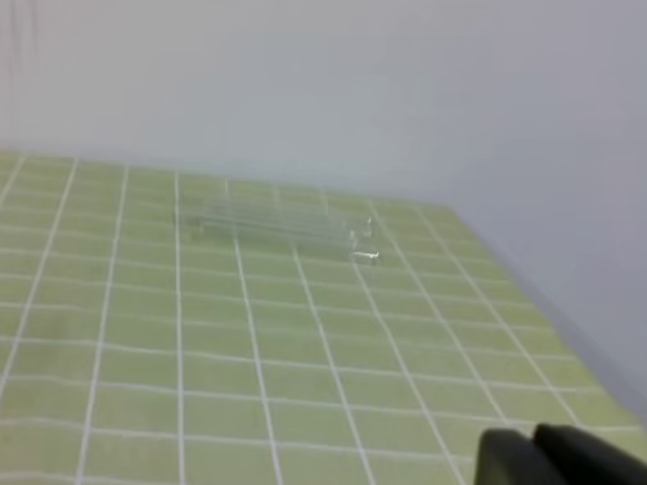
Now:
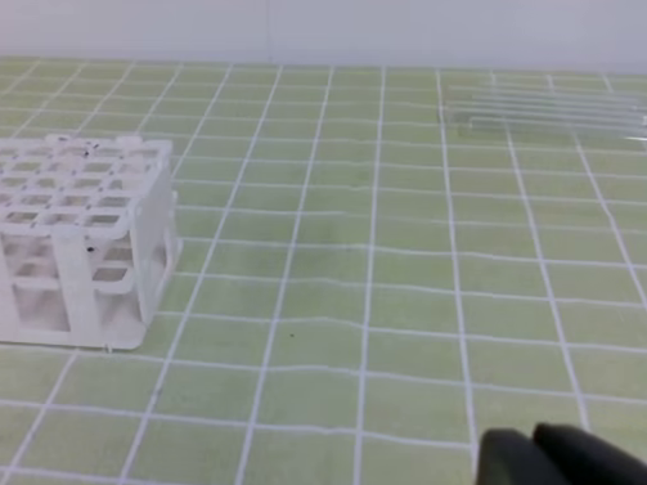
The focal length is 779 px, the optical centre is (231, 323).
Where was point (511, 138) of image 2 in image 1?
[238, 244]
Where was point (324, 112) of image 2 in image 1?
[63, 204]
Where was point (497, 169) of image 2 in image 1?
[224, 272]
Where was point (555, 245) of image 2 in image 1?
[270, 347]
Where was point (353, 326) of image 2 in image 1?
[73, 427]
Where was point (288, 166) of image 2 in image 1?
[21, 256]
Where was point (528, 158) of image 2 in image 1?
[251, 264]
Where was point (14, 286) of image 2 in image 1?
out of view
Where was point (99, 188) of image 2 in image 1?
out of view
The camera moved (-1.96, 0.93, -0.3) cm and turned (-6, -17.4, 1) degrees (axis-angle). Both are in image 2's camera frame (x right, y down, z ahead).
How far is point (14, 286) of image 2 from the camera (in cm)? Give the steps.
In image 1: out of view, so can't triangulate
Depth ≈ 38.7 cm
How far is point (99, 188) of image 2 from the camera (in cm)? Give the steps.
In image 1: out of view, so can't triangulate
Depth ≈ 38.5 cm
